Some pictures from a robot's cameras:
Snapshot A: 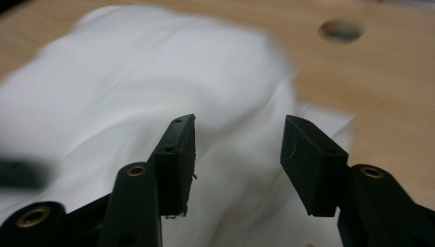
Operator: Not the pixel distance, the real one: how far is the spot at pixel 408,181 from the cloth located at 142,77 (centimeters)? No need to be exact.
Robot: 26
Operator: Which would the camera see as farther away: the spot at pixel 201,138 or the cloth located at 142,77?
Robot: cloth located at 142,77
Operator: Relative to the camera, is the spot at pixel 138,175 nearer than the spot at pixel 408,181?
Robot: yes
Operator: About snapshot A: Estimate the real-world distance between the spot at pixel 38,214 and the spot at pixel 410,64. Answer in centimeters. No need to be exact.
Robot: 32
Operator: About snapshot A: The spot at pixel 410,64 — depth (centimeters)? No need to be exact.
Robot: 23
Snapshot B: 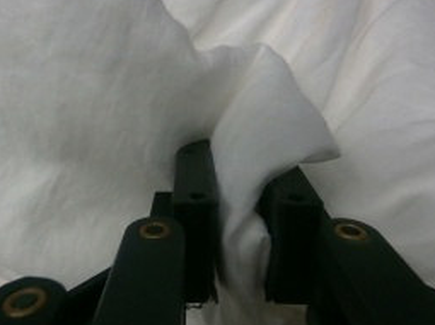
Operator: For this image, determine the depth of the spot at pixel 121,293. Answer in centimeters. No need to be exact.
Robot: 6
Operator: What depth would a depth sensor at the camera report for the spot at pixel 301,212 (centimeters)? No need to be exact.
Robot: 8
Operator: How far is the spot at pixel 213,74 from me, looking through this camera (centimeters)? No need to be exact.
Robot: 11
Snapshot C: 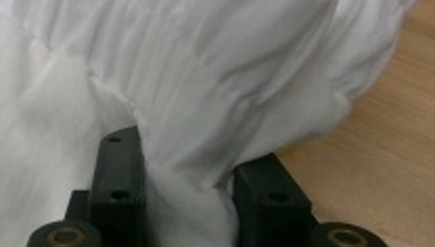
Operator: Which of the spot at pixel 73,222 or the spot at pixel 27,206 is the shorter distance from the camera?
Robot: spot at pixel 73,222
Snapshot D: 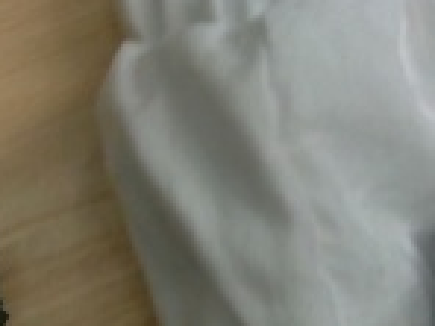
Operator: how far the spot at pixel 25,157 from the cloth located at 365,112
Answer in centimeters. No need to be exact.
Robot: 6
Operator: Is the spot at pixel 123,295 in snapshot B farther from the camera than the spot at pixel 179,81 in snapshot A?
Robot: no
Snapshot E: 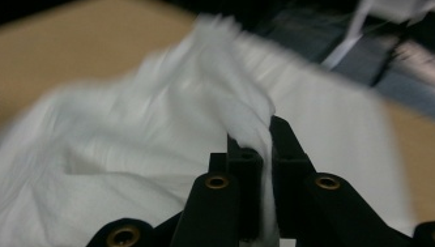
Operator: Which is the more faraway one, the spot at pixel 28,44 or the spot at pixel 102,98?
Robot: spot at pixel 28,44
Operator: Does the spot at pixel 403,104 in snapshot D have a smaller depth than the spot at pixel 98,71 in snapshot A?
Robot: yes
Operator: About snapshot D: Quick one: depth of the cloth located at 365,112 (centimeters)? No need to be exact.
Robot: 10
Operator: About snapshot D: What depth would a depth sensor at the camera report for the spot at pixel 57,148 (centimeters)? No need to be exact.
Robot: 12
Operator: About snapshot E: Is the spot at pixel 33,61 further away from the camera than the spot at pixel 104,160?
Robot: yes
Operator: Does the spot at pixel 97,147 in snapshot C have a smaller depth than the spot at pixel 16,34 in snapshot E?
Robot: yes
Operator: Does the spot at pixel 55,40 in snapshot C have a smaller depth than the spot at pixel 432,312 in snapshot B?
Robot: no
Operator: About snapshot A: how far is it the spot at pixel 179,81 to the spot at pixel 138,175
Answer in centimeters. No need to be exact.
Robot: 18
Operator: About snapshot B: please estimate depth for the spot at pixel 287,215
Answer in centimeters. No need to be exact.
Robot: 8
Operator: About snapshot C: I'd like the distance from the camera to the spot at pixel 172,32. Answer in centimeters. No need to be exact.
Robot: 9
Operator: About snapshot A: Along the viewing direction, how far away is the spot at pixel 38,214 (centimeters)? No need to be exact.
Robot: 6
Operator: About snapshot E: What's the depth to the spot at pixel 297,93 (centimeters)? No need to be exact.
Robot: 45
